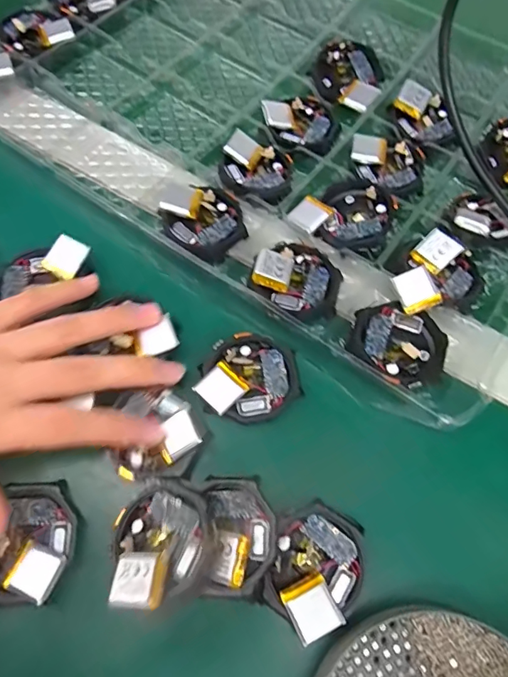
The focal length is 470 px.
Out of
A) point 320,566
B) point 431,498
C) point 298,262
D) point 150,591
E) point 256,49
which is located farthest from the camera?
point 256,49

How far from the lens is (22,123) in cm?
32.7

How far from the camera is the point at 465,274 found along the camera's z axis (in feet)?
0.93

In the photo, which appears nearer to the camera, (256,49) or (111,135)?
(111,135)

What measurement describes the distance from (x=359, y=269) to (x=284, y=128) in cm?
12.2

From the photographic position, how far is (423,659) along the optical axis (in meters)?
0.21

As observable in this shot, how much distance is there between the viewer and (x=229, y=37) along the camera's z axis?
0.37m

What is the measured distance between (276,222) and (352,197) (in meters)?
0.05

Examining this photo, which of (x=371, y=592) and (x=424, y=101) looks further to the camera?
(x=424, y=101)

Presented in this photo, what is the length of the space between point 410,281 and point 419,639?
0.17m

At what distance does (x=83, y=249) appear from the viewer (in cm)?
27.6

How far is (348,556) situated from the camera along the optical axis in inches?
8.75

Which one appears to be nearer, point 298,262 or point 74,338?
point 74,338

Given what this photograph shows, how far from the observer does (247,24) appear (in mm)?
384

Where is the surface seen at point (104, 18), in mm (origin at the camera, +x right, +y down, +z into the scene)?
(-116, -248, 363)

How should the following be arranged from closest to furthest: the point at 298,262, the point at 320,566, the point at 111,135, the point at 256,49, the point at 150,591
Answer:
the point at 150,591 < the point at 320,566 < the point at 298,262 < the point at 111,135 < the point at 256,49

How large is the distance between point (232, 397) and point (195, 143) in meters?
0.19

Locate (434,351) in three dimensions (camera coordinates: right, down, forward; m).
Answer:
(0.102, 0.007, 0.264)

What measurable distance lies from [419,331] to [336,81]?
0.21 metres

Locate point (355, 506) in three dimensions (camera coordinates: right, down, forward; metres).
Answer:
(0.056, 0.093, 0.257)

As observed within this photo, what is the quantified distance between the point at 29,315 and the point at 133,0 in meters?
0.29

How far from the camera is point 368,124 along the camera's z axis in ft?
1.10

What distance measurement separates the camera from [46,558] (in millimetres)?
218
